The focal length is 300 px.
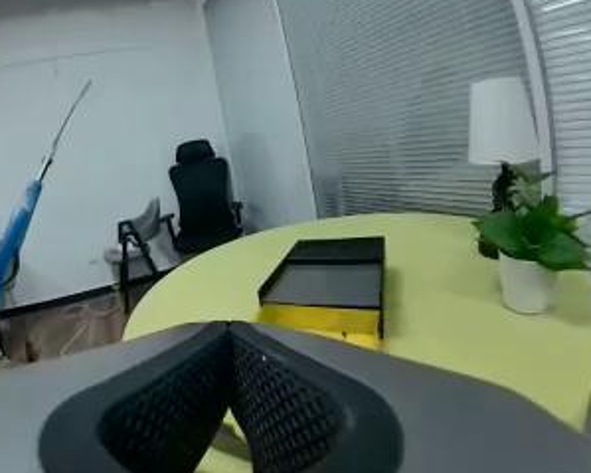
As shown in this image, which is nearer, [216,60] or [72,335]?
[72,335]

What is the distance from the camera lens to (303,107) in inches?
57.48

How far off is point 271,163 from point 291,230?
0.931 m

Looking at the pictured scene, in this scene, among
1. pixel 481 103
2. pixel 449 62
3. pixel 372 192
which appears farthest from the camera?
pixel 372 192

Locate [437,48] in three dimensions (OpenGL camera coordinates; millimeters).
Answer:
(484, 568, -819)

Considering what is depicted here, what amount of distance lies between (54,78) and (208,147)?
1490 millimetres

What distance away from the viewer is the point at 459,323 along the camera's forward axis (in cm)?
47.7

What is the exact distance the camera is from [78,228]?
6.898 ft

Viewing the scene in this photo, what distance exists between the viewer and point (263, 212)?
220.6 centimetres

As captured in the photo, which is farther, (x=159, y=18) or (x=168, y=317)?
(x=159, y=18)

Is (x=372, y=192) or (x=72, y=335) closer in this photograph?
(x=372, y=192)

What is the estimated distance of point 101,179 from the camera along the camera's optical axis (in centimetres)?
211.8

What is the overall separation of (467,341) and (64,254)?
272.5 centimetres

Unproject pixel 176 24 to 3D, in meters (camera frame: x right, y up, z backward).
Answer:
(-1.021, 1.891, -2.098)

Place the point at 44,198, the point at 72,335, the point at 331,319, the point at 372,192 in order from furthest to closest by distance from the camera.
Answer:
the point at 44,198, the point at 72,335, the point at 372,192, the point at 331,319

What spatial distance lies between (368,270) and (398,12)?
898 millimetres

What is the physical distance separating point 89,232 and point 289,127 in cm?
188.7

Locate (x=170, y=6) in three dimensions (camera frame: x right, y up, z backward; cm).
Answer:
(-107.6, 206.9, -203.1)

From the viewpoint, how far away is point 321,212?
1638 millimetres

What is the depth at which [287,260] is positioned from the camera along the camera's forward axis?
644mm

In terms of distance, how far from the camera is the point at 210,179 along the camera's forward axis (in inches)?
94.49

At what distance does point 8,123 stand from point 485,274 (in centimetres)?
302.6

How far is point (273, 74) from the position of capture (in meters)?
1.558
